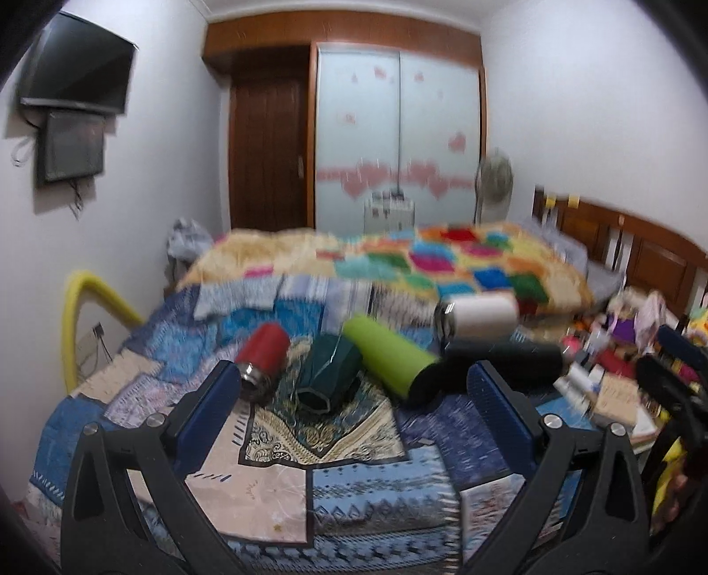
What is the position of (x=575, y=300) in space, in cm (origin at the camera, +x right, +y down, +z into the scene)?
(84.3, 6.1, 79.0)

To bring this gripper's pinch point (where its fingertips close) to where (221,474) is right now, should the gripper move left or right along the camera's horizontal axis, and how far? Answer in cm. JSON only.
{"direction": "left", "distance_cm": 13.4}

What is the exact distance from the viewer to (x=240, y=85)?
2133 mm

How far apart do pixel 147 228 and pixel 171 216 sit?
1.056 feet

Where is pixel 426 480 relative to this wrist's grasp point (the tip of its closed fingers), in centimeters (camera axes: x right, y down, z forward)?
(6.9, 15.4, 7.5)

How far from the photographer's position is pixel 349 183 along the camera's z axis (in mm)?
2133

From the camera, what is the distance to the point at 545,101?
1.169 metres

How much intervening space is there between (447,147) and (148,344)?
7.983 feet

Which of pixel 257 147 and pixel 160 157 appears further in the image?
pixel 257 147

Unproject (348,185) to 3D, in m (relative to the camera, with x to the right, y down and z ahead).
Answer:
(-0.055, -0.817, 2.141)

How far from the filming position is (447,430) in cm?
26.6

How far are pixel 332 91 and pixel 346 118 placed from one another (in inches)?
10.76

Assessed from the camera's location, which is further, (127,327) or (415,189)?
(415,189)

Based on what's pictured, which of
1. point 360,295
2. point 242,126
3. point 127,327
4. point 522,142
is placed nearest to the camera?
point 360,295

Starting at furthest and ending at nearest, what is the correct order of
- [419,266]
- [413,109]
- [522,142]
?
1. [413,109]
2. [522,142]
3. [419,266]

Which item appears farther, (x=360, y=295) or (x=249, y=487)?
(x=360, y=295)

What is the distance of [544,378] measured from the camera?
0.300m

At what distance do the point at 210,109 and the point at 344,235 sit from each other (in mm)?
1873

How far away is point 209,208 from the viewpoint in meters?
2.296

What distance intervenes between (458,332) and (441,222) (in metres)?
2.107

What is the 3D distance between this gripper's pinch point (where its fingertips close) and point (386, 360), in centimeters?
20.9

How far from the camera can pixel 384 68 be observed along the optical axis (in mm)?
1755

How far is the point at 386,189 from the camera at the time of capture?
2.171 metres

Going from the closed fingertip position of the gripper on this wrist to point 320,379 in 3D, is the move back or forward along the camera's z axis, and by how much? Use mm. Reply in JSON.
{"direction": "forward", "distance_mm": 156}

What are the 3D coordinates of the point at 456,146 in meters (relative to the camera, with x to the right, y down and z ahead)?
(0.891, -1.220, 2.056)

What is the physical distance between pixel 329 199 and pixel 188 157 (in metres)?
1.270

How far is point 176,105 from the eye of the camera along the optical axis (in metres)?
1.358
